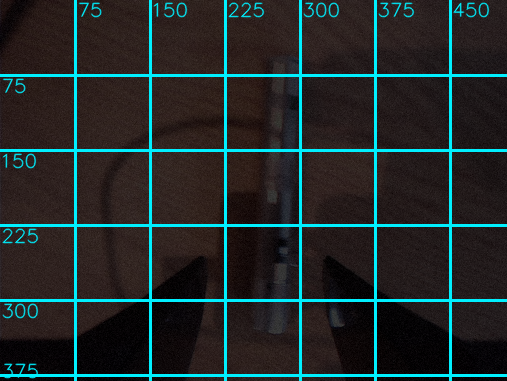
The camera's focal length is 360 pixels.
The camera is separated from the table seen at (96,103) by 15.4 cm.
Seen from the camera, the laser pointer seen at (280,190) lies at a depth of 14.2 cm.
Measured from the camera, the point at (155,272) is 16.3 cm away.
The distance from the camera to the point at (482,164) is 15.6 cm.
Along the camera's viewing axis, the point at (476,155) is 15.6 cm out.
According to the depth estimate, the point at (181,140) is 15.6 cm from the camera.
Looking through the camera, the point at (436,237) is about 16.0 cm away.
